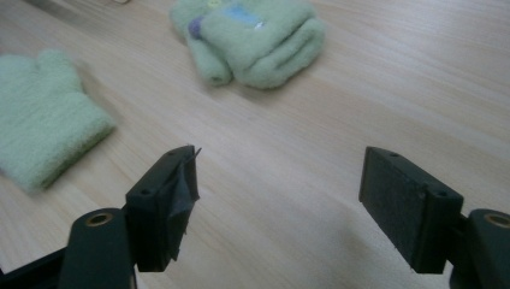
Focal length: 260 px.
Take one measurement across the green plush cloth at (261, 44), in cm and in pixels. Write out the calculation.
Physical size ≈ 9.0 cm
Edge pixels: (188, 44), (321, 44)
Size in the image = 321 − 188 = 133 px
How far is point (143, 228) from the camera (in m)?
0.065
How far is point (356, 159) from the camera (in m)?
0.135
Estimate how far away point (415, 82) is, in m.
0.153
